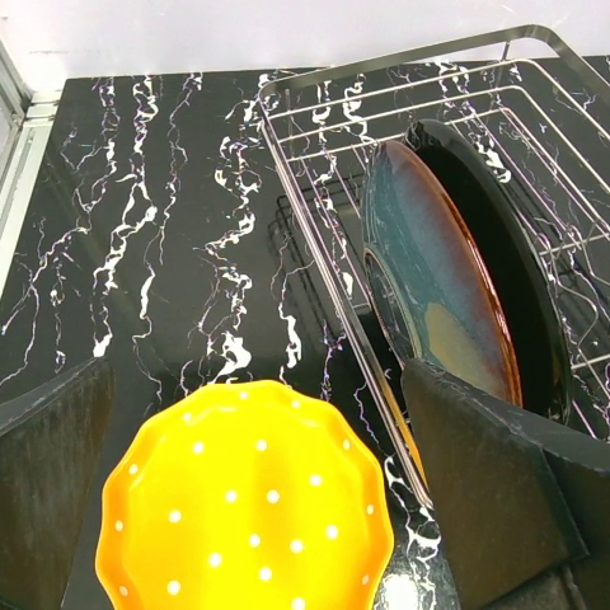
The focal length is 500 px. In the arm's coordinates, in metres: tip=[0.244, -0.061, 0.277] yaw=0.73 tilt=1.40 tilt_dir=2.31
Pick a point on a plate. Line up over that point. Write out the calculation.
Plate: pixel (249, 508)
Going straight down, the gripper lands at: (278, 504)
Error right in the image ≈ -0.019 m
Error up in the image ≈ -0.003 m
Image right, in the arm's axes = (cos(yaw), sin(yaw)) = (cos(0.73), sin(0.73)) = (0.745, 0.667)
Image up, in the arm's axes = (-sin(yaw), cos(yaw)) = (-0.667, 0.745)
Move = error right × image right + error up × image up = -0.019 × (0.745, 0.667) + (-0.003) × (-0.667, 0.745) = (-0.012, -0.015) m
Target = tip + move = (0.244, -0.061) + (-0.012, -0.015) = (0.232, -0.076) m
Distance to move = √((-0.012)² + (-0.015)²) = 0.019 m
Lined up already (within 0.02 m)? 0.019 < 0.02, so yes
